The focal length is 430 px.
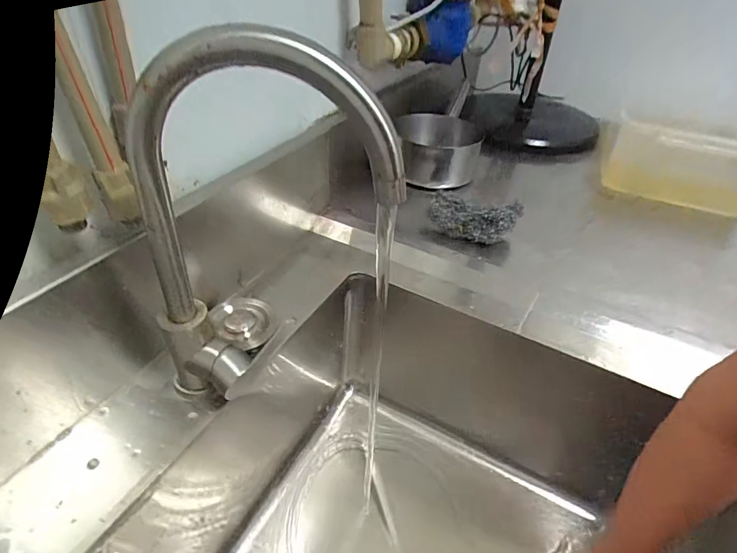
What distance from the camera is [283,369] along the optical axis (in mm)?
771

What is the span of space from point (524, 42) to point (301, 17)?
68.2 cm

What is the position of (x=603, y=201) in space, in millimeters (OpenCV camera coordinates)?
(457, -145, 831)

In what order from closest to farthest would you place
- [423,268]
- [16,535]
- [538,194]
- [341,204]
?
1. [16,535]
2. [423,268]
3. [341,204]
4. [538,194]

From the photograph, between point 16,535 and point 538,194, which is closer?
point 16,535

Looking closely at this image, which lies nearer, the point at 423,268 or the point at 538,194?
the point at 423,268

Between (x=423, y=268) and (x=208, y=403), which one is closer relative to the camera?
(x=208, y=403)

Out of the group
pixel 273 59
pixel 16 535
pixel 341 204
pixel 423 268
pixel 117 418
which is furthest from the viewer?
pixel 341 204

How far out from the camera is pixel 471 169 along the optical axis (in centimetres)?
99.1

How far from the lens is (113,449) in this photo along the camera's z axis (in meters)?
0.398

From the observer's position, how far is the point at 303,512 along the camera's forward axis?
2.047 ft

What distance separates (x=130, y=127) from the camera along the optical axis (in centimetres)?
28.0

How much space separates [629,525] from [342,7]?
70.9 centimetres

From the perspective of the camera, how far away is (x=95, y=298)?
0.473 metres

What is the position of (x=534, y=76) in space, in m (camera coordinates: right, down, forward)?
(0.412, -0.497, 1.062)

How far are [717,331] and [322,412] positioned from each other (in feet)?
1.896

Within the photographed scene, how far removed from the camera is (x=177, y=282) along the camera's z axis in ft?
1.214

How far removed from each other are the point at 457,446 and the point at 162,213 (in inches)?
23.27

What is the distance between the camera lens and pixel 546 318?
1.827 ft

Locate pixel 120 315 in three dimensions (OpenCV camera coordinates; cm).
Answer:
(-28.4, 4.5, 48.8)

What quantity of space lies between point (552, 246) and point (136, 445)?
2.042ft

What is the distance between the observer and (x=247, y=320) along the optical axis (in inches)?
19.99

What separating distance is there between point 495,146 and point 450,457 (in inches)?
25.91
